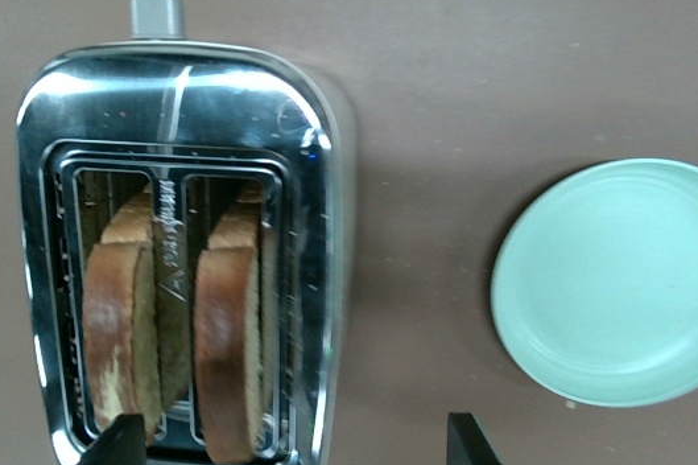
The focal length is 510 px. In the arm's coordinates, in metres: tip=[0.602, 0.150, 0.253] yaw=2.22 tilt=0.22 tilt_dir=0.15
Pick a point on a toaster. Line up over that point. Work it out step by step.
Toaster: at (157, 111)
Going straight down, the gripper lands at: (325, 316)
Offset right in the image ≈ -0.069 m
Offset up in the image ≈ 0.096 m
Image right, in the arm's axes = (cos(yaw), sin(yaw)) = (cos(2.22), sin(2.22)) = (-0.605, 0.797)
Image up, in the arm's axes = (-sin(yaw), cos(yaw)) = (-0.797, -0.605)
Move = offset right · image right + offset up · image up = -0.069 · (-0.605, 0.797) + 0.096 · (-0.797, -0.605) = (-0.035, -0.113) m
New position = tip + move = (0.602, 0.150) + (-0.035, -0.113) = (0.567, 0.037) m
Length of the move = √((-0.035)² + (-0.113)²) = 0.118 m
Lined up before moving (within 0.02 m)? 0.118 ≥ 0.02, so no
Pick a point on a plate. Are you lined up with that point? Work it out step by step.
Plate: at (620, 284)
Going straight down, the gripper lands at: (325, 316)
Offset right in the image ≈ 0.212 m
Offset up in the image ≈ -0.050 m, ignoring height (the point only appears above the landing spot because of the viewpoint)
Image right, in the arm's axes = (cos(yaw), sin(yaw)) = (cos(2.22), sin(2.22)) = (-0.605, 0.797)
Image up, in the arm's axes = (-sin(yaw), cos(yaw)) = (-0.797, -0.605)
Move = offset right · image right + offset up · image up = 0.212 · (-0.605, 0.797) + (-0.050) · (-0.797, -0.605) = (-0.088, 0.199) m
New position = tip + move = (0.602, 0.150) + (-0.088, 0.199) = (0.514, 0.349) m
Length of the move = √((-0.088)² + 0.199²) = 0.218 m
Lined up (within 0.02 m)? 0.218 ≥ 0.02, so no
